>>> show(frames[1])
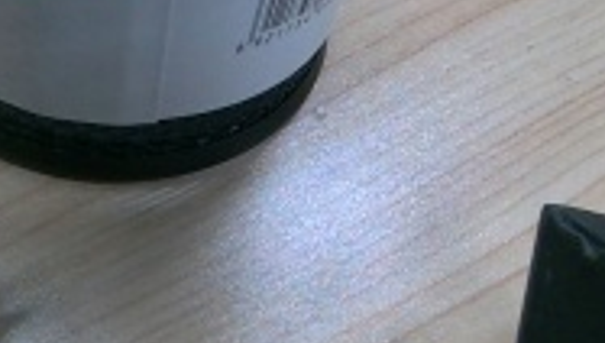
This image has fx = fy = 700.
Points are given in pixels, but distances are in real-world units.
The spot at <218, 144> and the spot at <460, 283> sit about 4.7 centimeters from each other.
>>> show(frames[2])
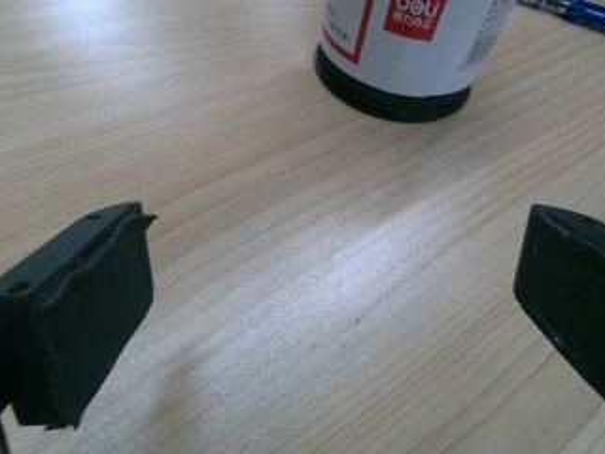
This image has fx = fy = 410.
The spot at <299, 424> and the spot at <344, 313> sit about 3.7 centimeters from each other.
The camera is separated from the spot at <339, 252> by 15.0 centimeters.
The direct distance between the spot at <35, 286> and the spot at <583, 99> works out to 26.2 centimeters.
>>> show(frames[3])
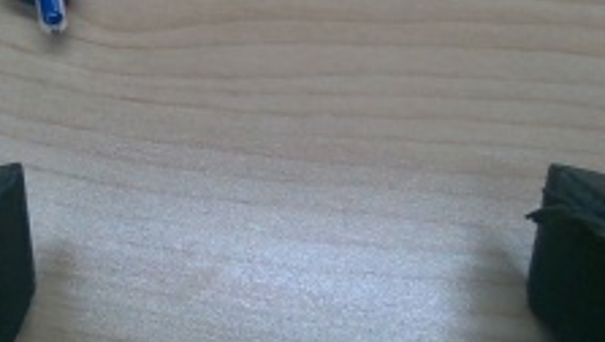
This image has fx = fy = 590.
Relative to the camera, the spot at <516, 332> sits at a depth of 10.4 centimeters.
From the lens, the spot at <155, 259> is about 10.1 centimeters away.
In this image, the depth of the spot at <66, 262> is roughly 9.9 centimeters.
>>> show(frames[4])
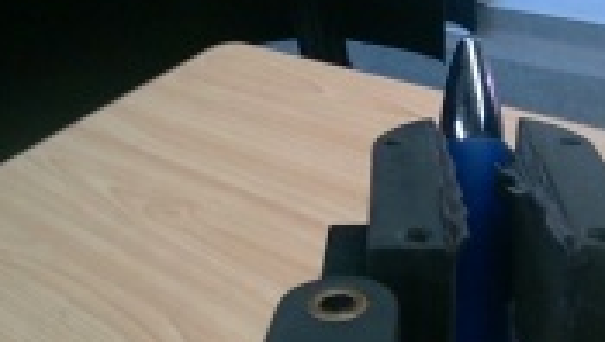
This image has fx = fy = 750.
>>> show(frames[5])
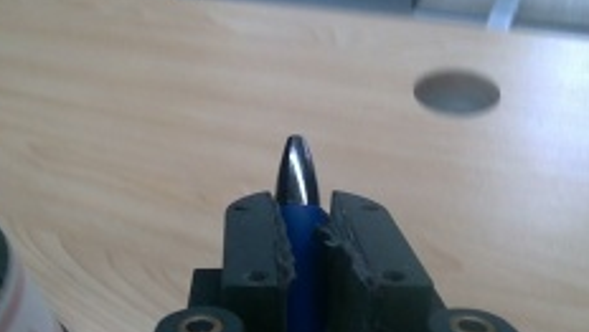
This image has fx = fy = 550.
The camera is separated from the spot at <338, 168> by 29.7 centimeters.
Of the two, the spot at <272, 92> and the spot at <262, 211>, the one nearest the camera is the spot at <262, 211>.
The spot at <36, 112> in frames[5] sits 36.1 centimeters from the camera.
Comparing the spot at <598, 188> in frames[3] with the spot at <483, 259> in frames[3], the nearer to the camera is the spot at <598, 188> in frames[3].
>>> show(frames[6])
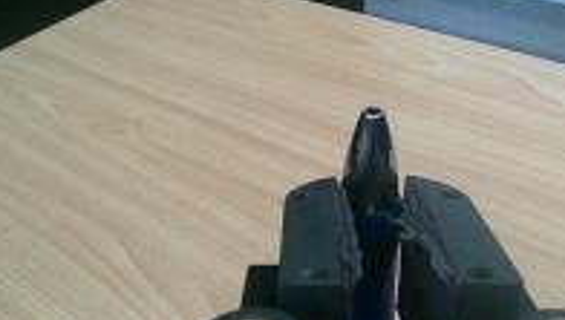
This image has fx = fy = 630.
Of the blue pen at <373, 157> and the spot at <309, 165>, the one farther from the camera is the spot at <309, 165>.
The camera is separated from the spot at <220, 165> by 35.5 centimeters.
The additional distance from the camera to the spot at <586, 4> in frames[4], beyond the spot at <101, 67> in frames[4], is 50.3 centimeters.
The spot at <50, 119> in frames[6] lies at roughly 41.5 centimeters from the camera.
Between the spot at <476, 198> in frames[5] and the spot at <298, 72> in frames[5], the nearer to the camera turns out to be the spot at <476, 198> in frames[5].
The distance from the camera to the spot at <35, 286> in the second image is 6.2 centimeters.
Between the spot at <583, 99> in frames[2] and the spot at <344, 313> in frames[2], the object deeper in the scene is the spot at <583, 99> in frames[2].
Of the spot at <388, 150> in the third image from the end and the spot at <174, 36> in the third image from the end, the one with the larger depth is the spot at <174, 36> in the third image from the end.
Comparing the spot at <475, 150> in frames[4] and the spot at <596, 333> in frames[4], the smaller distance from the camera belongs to the spot at <596, 333> in frames[4].
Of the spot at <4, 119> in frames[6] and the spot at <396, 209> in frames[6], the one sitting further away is the spot at <4, 119> in frames[6].
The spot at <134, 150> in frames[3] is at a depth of 11.0 centimeters.
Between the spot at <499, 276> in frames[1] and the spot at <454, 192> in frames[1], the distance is 1.7 centimeters.
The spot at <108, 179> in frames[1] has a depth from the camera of 11.5 centimeters.
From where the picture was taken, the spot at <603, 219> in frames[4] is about 7.6 centimeters away.
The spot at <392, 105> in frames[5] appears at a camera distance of 33.7 centimeters.
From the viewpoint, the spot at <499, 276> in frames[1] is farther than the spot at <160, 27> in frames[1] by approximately 3.5 centimeters.
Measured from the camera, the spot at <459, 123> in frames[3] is 12.1 centimeters away.
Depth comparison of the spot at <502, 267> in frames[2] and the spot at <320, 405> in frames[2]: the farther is the spot at <502, 267> in frames[2].
